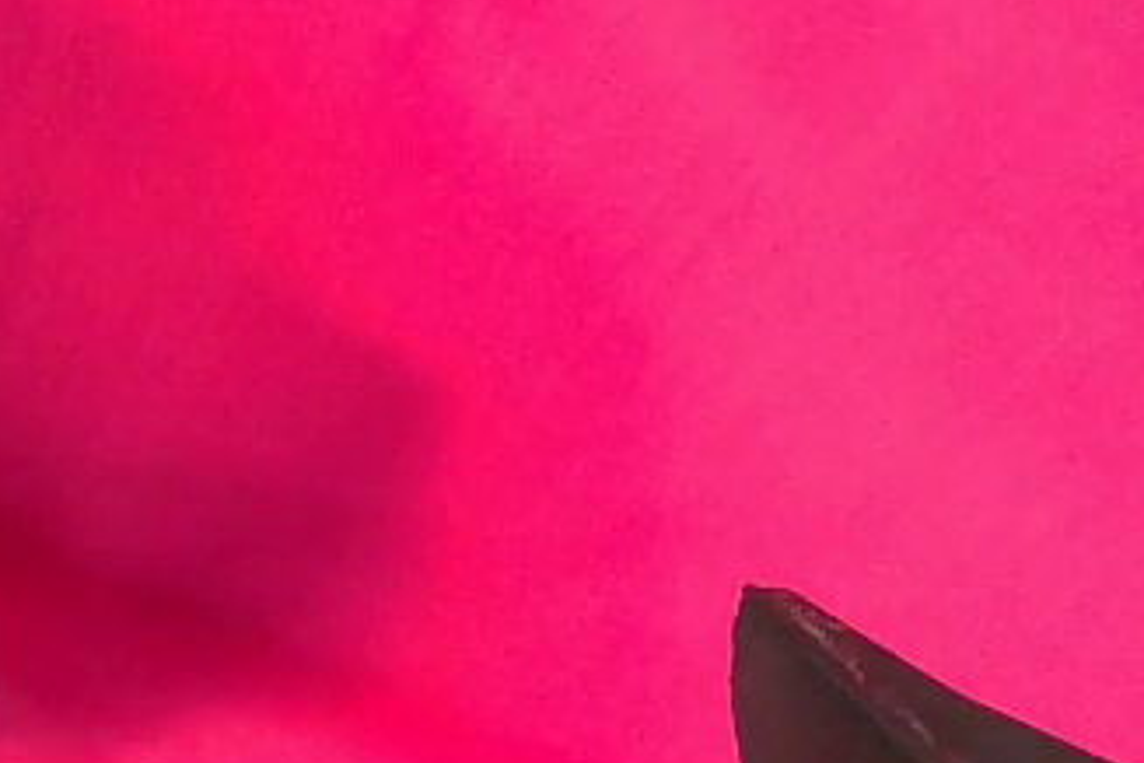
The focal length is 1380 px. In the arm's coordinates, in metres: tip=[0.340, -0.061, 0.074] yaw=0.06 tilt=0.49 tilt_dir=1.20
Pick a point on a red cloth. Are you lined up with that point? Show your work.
Red cloth: at (565, 124)
Spot straight below the gripper: (268, 388)
Error right in the image: about 0.044 m
Error up in the image: about 0.037 m
Image right, in the arm's axes = (cos(yaw), sin(yaw)) = (cos(0.06), sin(0.06)) = (0.998, 0.060)
Image up, in the arm's axes = (-sin(yaw), cos(yaw)) = (-0.060, 0.998)
Move = error right * image right + error up * image up = 0.044 * (0.998, 0.060) + 0.037 * (-0.060, 0.998) = (0.042, 0.040) m
New position = tip + move = (0.340, -0.061) + (0.042, 0.040) = (0.382, -0.021) m
Length of the move = sqrt(0.042^2 + 0.040^2) = 0.058 m
Lined up (within 0.02 m)? 0.058 >= 0.02, so no
